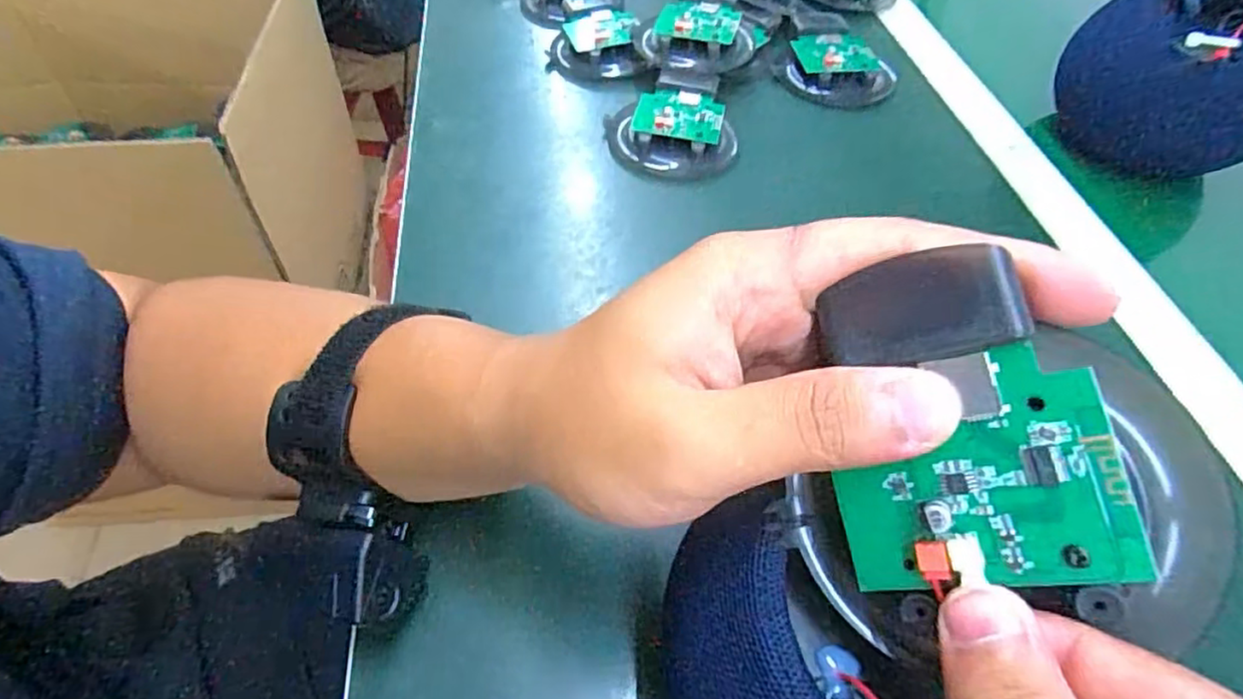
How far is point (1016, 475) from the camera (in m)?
0.149
